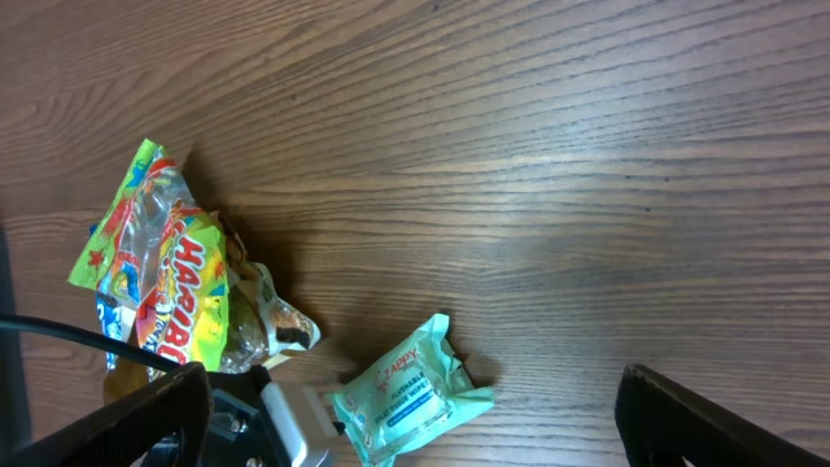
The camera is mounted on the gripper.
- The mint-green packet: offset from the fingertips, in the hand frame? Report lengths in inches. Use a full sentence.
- To bring the fingertips to the mint-green packet, the gripper must move 0.0 inches right, 5.7 inches down and 5.4 inches forward.
